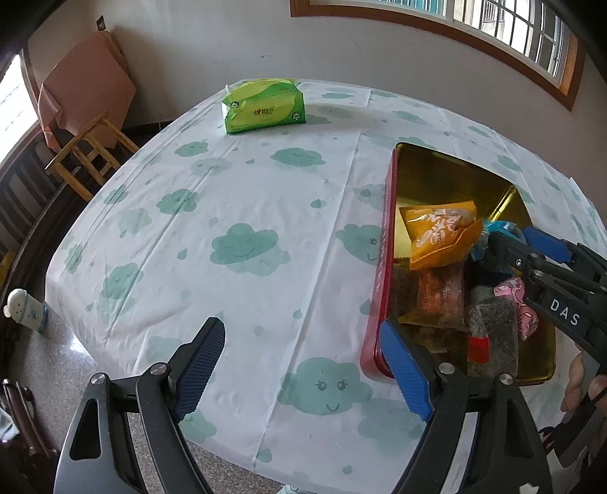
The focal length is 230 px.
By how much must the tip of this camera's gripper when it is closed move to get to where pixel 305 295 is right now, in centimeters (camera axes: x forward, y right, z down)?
(5.8, 0.3, -0.4)

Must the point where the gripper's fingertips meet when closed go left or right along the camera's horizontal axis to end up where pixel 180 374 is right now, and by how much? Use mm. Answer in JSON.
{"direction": "left", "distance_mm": 43}

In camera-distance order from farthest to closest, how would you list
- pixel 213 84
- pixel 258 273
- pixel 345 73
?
1. pixel 213 84
2. pixel 345 73
3. pixel 258 273

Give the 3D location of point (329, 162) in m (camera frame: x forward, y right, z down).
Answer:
(0.278, 0.034, -0.121)

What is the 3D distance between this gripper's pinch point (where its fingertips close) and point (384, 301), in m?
0.051

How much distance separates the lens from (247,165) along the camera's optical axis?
0.283 metres

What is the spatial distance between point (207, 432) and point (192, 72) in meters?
1.811

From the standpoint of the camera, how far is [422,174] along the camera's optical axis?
0.244 metres

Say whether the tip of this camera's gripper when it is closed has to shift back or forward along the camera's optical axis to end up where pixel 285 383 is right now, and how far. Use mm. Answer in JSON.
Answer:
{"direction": "forward", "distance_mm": 22}

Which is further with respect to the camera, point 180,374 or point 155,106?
point 155,106

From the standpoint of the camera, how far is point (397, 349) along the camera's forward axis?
90mm

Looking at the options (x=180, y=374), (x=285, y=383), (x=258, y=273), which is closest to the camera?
(x=180, y=374)

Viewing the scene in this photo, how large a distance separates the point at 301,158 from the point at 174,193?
17.4cm

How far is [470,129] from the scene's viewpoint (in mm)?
363

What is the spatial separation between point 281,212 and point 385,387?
187 millimetres

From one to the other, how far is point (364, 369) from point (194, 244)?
0.195 meters

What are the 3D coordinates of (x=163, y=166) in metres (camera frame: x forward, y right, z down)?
(0.306, -0.221, -0.146)

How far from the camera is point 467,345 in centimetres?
13.5

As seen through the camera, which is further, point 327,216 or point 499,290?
point 327,216

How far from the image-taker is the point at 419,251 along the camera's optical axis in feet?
0.446

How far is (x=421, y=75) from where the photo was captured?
2.459 ft

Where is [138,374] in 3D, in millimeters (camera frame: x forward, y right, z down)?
(151, -145, 104)

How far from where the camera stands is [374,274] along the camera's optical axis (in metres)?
0.196

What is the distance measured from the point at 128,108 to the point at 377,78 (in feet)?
6.298

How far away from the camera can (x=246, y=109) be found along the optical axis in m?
0.307

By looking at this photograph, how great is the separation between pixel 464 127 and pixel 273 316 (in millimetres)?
539

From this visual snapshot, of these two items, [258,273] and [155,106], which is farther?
[155,106]
